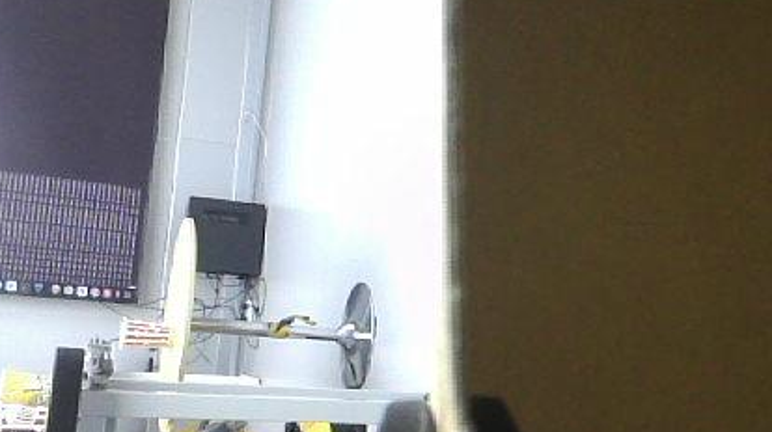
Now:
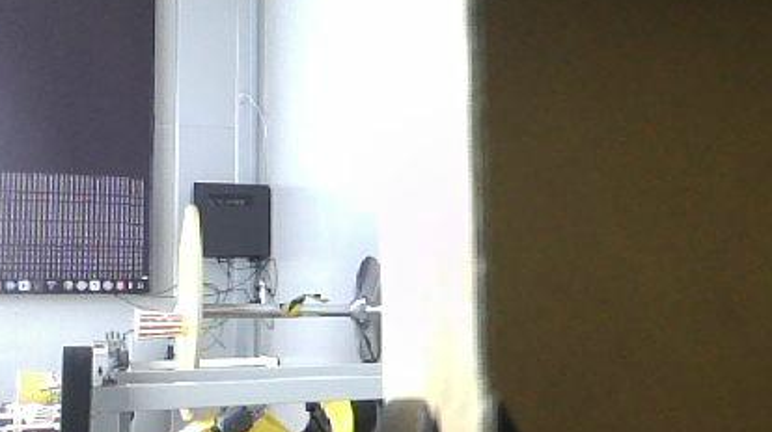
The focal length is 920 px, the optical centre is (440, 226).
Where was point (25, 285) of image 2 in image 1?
[12, 286]
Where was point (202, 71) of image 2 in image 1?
[208, 87]
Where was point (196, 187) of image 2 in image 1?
[193, 201]
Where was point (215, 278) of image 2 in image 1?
[203, 293]
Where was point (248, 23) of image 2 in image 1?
[258, 43]
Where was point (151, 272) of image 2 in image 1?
[140, 283]
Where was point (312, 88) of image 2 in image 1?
[316, 112]
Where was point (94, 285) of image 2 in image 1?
[81, 291]
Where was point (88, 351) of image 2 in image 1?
[81, 353]
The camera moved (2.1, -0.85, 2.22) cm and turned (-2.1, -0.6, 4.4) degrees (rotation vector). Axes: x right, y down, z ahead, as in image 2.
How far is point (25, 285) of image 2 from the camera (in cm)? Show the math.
Same point in image 1: (12, 286)
Lens distortion: small
Without the rotation = (12, 286) rotated by (2.1, 0.6, -4.4) degrees = (29, 284)
Disparity in x = 29 - 25 = 4 px, too small to triangulate
Estimated depth ≈ 593.0 cm
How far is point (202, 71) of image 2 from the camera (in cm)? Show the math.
Same point in image 1: (208, 87)
Lens distortion: small
Without the rotation = (208, 87) rotated by (2.1, 0.6, -4.4) degrees = (206, 71)
Disparity in x = 206 - 202 = 4 px, too small to triangulate
Estimated depth ≈ 642.6 cm
